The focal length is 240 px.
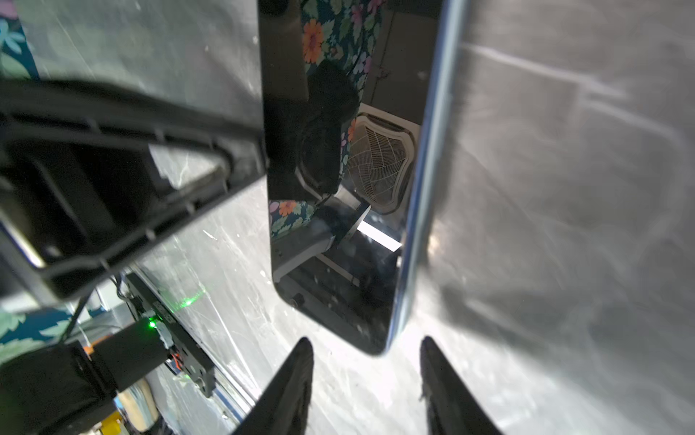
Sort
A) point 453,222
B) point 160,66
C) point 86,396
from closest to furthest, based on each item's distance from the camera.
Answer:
point 453,222
point 160,66
point 86,396

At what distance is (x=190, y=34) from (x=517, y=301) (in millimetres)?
194

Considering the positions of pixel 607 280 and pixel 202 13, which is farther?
pixel 202 13

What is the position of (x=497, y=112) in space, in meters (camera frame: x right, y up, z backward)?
(0.039, 0.027, -0.071)

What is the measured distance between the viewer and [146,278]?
13.03 inches

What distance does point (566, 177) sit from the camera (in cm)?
6.7

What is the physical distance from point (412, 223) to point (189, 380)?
1.324 feet

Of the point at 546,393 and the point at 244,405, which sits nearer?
the point at 546,393

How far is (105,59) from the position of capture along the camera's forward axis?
194mm

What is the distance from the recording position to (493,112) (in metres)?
0.071

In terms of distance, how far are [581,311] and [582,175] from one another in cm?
4.0

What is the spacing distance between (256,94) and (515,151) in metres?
0.114

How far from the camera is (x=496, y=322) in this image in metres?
0.091

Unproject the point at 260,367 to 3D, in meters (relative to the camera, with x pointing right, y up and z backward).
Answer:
(-0.092, -0.133, -0.220)

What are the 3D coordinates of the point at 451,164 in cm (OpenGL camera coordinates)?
(3.0, 1.5, -8.2)

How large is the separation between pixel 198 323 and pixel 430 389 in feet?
0.973

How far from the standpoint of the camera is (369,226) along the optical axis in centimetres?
9.5

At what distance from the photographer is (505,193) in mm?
76

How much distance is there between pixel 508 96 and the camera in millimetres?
69

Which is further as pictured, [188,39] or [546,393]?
[188,39]

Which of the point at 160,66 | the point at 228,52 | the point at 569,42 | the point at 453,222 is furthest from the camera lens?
the point at 160,66

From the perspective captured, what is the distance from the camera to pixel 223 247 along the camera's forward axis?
0.186 meters

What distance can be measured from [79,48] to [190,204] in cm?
25.5
